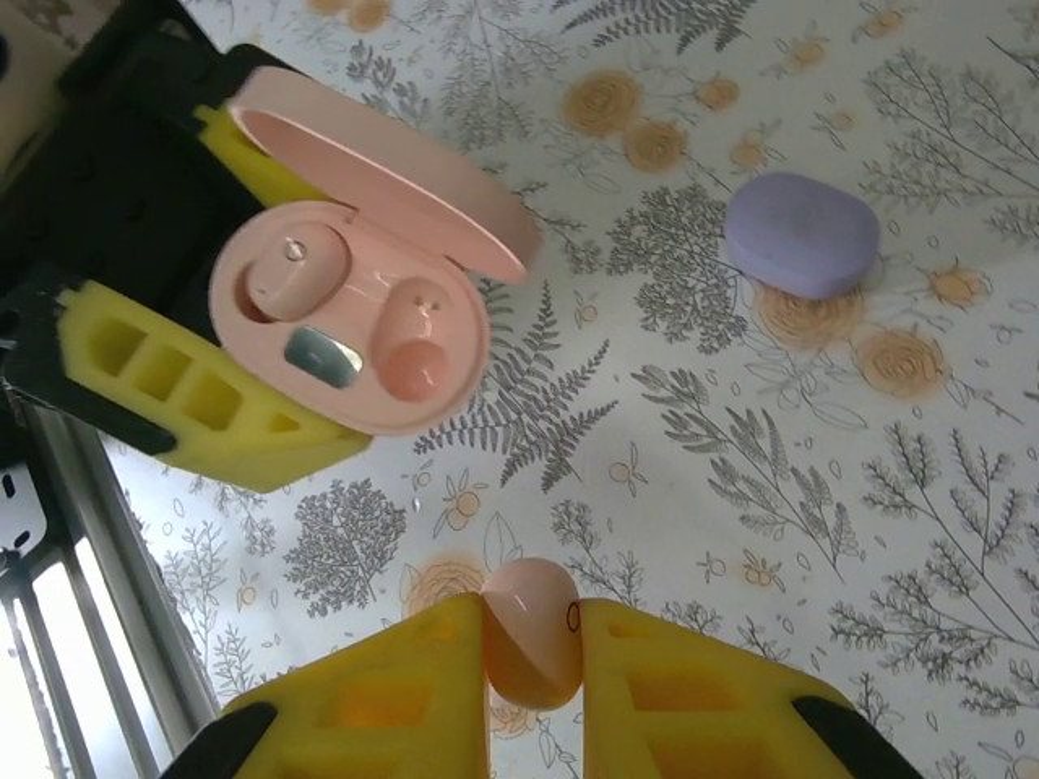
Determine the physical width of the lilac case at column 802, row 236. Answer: 5.7cm
